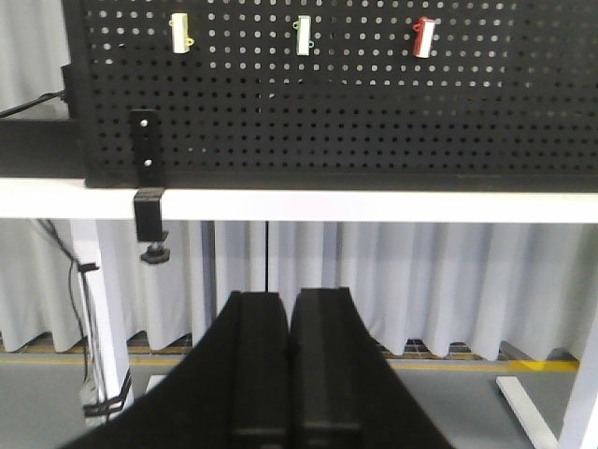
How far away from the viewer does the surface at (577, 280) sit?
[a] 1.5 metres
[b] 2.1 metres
a
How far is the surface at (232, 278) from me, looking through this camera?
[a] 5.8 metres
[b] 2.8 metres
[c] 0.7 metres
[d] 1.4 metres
d
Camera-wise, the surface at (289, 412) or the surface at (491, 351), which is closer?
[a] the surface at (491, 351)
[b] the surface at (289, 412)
b
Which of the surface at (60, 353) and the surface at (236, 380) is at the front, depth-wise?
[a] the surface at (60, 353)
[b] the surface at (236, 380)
b
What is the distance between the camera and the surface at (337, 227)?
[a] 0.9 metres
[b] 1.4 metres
b
